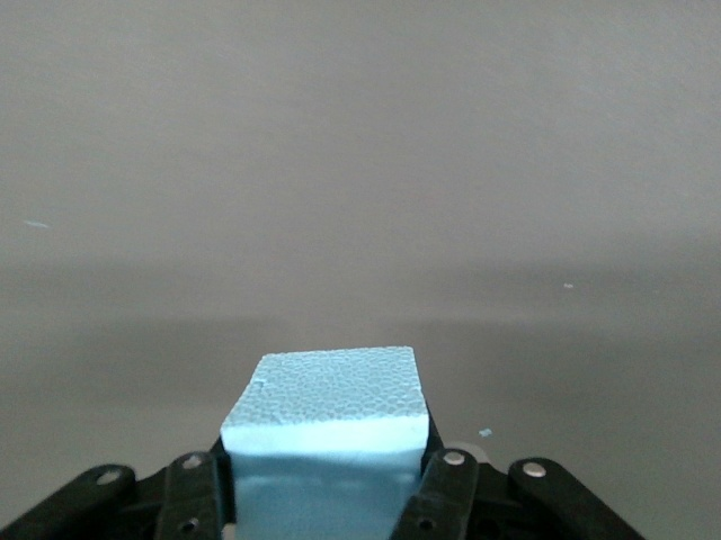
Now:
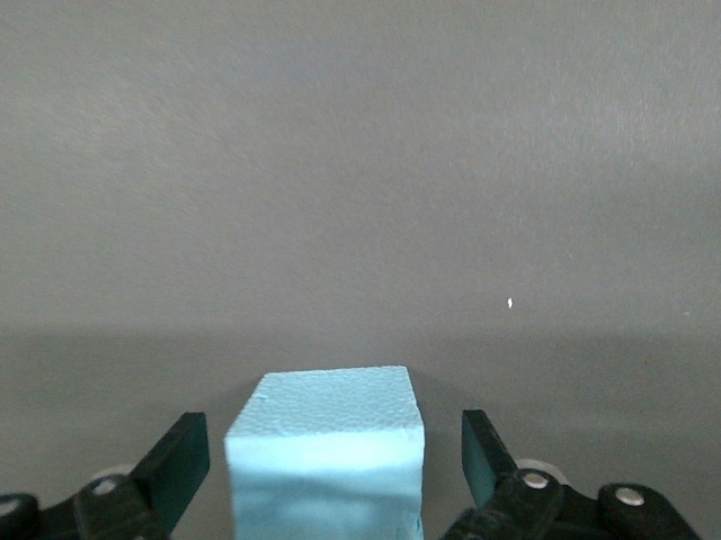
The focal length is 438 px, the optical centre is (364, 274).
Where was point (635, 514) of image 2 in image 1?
on the gripper
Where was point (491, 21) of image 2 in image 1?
[579, 146]
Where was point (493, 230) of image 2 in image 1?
[569, 251]
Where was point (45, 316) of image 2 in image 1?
[338, 293]
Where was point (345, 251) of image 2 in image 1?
[494, 261]
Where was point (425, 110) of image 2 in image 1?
[541, 191]
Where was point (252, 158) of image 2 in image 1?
[451, 214]
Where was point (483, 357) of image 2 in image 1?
[558, 313]
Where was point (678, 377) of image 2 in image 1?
[652, 323]
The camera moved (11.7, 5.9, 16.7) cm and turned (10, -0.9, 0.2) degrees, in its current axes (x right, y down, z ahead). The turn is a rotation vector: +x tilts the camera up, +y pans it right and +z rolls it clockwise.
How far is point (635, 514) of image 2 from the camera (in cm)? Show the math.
Match in image 1: it moves with the camera, so can't triangulate
Depth by eye ≈ 9.1 cm
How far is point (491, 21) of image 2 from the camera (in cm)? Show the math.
Match in image 1: (579, 146)
Lens distortion: small
Corrected for the turn = (579, 146) rotated by (-10, 0.9, -0.2) degrees = (580, 224)
Shift in y = 224 − 21 = 203 px
Pixels from centre = 224 − 274 = -50 px
Depth = (focal length × move down − pixels from centre × move ahead) / shift = (438 × 5.9 − (-50) × 16.7) / 203 = (2584.2 − (-835)) / 203 = 3419.2 / 203 = 16.8 cm
